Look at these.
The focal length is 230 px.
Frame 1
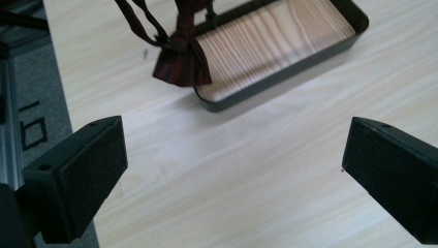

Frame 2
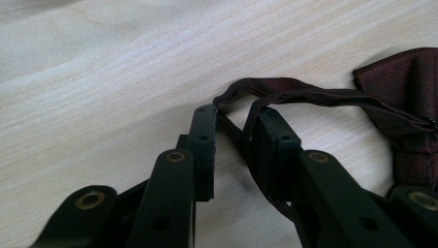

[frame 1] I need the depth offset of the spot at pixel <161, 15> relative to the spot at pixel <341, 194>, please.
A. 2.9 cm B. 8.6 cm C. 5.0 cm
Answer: B
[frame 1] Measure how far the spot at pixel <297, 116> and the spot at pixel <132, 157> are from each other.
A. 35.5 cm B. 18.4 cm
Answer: B
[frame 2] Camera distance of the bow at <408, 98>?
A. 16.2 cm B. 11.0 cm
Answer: B
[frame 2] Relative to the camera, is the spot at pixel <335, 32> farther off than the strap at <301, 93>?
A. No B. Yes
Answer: B
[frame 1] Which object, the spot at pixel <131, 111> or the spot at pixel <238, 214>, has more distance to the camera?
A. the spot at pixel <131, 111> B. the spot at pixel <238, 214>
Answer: A
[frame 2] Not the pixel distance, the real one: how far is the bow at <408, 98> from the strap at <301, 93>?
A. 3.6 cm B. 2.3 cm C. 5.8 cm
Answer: C
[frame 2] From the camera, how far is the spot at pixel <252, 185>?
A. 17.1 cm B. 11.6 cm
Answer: B
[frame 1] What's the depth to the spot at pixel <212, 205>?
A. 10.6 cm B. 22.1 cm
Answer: B
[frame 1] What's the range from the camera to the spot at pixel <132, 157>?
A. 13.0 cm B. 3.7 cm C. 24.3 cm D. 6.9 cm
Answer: C
